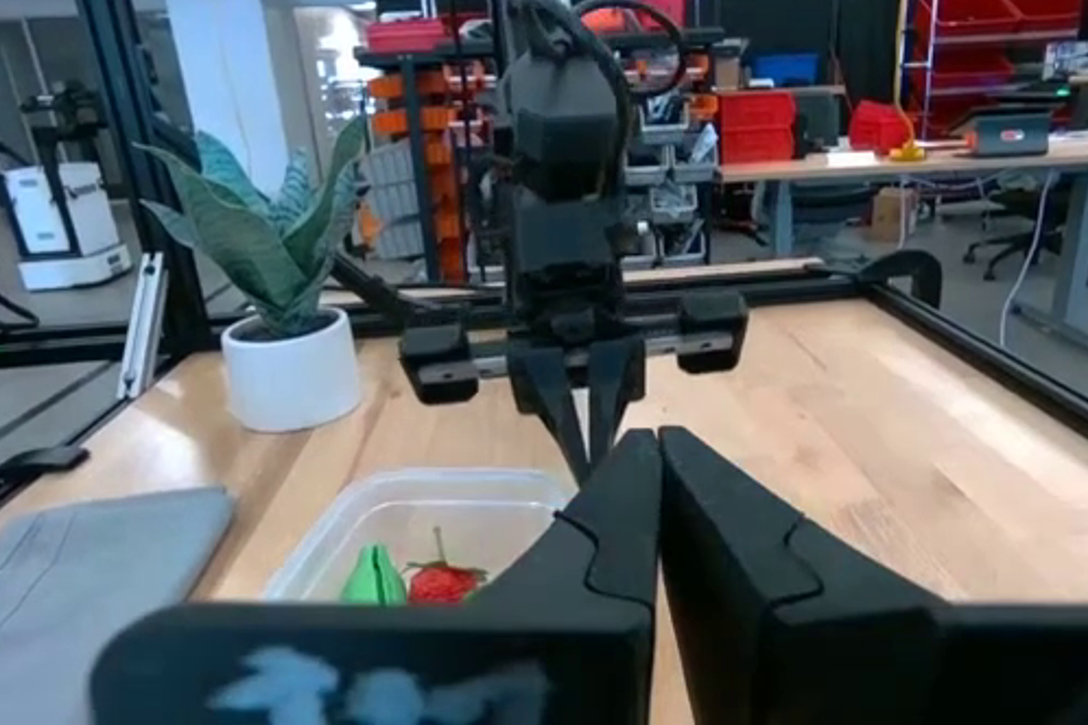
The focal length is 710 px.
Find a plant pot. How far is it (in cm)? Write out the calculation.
Position in the image: (291, 376)
Edge pixels: (225, 379), (357, 365)
Span in pixels = sqrt((357 - 225)**2 + (379 - 365)**2) = 133 px
True span ~ 9.9 cm
Depth = focal length * true span / span in pixels = 710 * 9.9 / 133 = 52.8 cm
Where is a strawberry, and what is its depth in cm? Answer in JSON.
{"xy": [442, 584], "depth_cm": 31.6}
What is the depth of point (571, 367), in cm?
37.2
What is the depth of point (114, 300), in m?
3.506
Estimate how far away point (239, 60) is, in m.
4.320
